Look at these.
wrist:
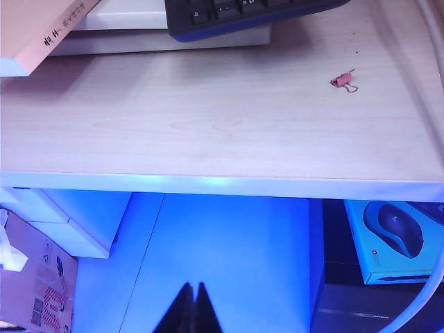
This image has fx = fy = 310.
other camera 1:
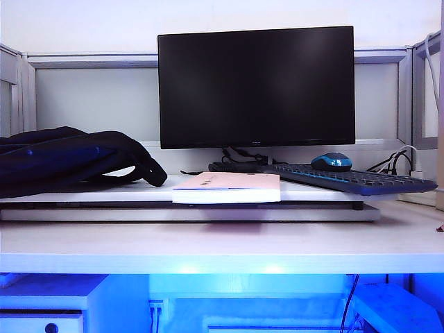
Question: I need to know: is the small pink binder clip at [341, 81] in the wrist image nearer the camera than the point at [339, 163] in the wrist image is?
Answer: No.

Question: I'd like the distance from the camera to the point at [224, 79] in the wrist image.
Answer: 12.3 inches.

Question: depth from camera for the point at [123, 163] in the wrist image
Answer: 10.4 inches.

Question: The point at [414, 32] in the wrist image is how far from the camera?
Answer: 12.3 inches.

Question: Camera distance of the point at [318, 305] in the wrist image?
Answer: 21.2 inches.

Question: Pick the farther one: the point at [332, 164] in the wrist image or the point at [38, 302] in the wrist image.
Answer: The point at [38, 302] in the wrist image.

